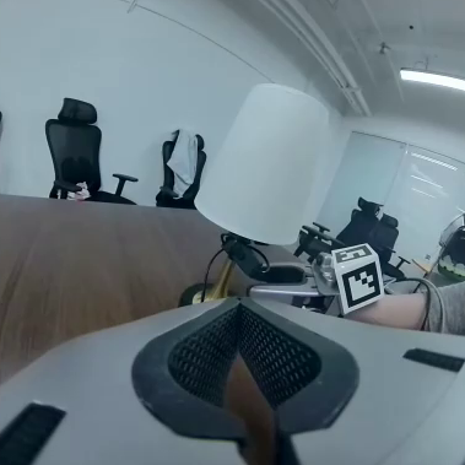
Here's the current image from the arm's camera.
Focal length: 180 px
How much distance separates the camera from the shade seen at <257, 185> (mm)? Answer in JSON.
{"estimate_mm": 191}
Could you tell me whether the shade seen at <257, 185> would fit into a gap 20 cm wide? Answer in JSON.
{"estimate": true}
